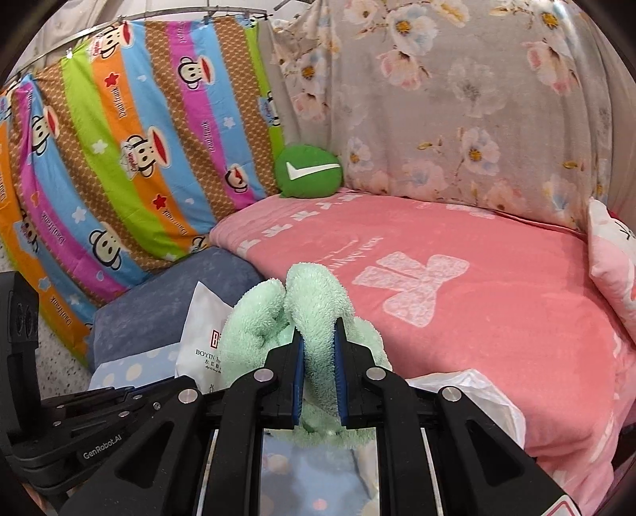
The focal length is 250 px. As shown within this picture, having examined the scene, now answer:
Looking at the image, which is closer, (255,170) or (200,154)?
(200,154)

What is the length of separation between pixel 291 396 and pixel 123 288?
112.7 centimetres

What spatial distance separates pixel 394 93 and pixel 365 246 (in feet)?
2.069

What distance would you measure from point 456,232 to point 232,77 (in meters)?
1.162

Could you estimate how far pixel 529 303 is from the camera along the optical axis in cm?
38.7

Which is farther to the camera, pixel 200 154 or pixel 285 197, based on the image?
pixel 285 197

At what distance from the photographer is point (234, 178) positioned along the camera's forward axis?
102.8 cm

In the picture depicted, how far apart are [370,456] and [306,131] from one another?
52.89 inches

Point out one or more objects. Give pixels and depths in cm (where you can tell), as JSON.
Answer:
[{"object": "pink blanket", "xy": [477, 286], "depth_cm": 47.7}, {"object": "striped monkey-print sheet", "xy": [119, 159]}, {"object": "blue cushion", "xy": [171, 302], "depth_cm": 73.7}, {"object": "round green pillow", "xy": [308, 171], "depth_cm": 119.0}, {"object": "grey floral sheet", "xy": [457, 111], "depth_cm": 62.7}, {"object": "packet", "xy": [203, 337], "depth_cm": 17.2}]

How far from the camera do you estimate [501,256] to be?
53.8cm

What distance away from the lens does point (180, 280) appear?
867 millimetres

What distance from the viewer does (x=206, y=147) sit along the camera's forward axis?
0.891 m

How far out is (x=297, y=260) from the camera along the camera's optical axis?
0.715m

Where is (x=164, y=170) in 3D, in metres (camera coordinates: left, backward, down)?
(0.629, -0.796, -0.391)

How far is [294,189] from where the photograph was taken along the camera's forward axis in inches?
48.08

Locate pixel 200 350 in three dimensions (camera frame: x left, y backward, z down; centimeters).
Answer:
(9.1, -16.6, 6.5)

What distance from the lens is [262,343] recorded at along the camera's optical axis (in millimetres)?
124

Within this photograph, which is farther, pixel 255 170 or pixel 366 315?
pixel 255 170
